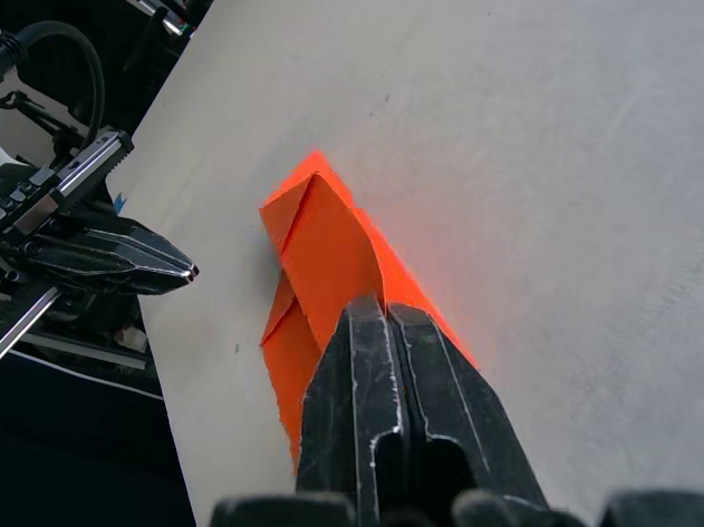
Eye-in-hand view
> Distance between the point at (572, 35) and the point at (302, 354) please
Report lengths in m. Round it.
Roughly 0.14 m.
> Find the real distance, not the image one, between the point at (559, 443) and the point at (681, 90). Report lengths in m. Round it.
Around 0.10 m.
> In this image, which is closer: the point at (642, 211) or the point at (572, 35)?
The point at (642, 211) is closer.
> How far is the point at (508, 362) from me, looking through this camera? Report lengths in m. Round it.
Close to 0.12 m.
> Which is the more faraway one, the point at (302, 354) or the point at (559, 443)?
The point at (302, 354), by depth.
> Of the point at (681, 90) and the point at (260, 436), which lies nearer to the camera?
That would be the point at (681, 90).
